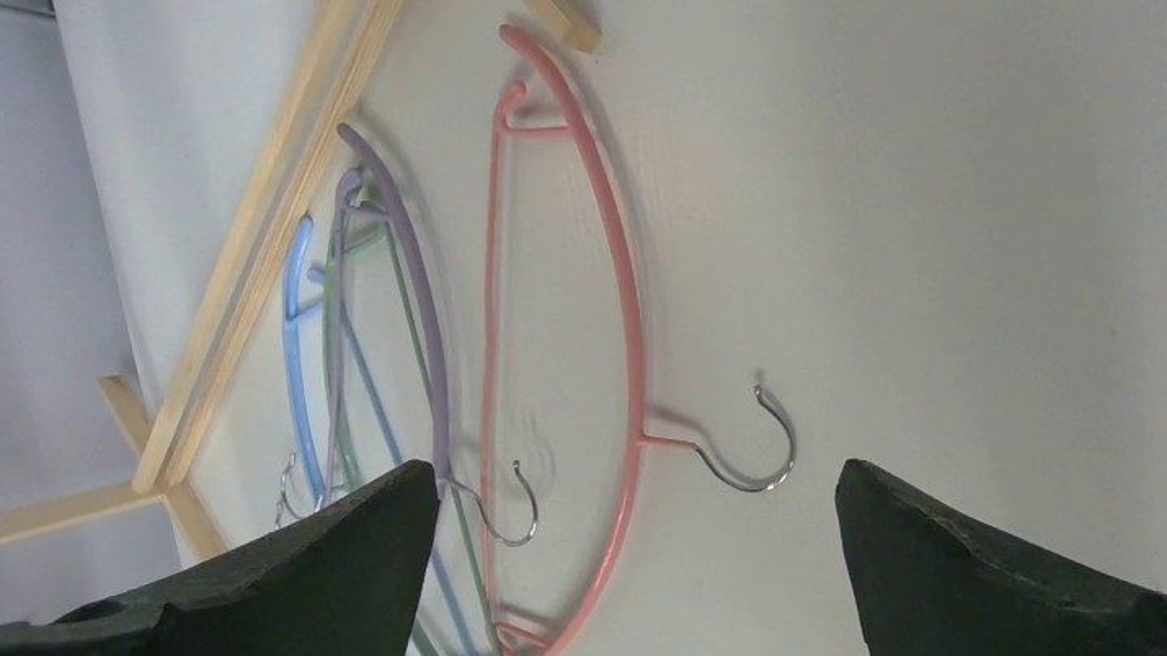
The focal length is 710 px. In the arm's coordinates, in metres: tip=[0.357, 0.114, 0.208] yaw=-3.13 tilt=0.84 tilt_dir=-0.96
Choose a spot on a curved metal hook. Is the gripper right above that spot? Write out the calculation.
Curved metal hook: at (761, 485)
Where the gripper would land: (876, 345)
Error right in the picture: about -0.052 m
Error up in the picture: about -0.075 m
Picture right, in the arm's axes = (cos(yaw), sin(yaw)) = (cos(-3.13), sin(-3.13)) = (-1.000, -0.012)
Picture up, in the arm's axes = (-sin(yaw), cos(yaw)) = (0.012, -1.000)
Move = error right * picture right + error up * picture up = -0.052 * (-1.000, -0.012) + (-0.075) * (0.012, -1.000) = (0.051, 0.076) m
New position = tip + move = (0.357, 0.114) + (0.051, 0.076) = (0.408, 0.190) m
Length of the move = sqrt(0.051^2 + 0.076^2) = 0.092 m
Lined up (within 0.02 m)? 0.092 >= 0.02, so no
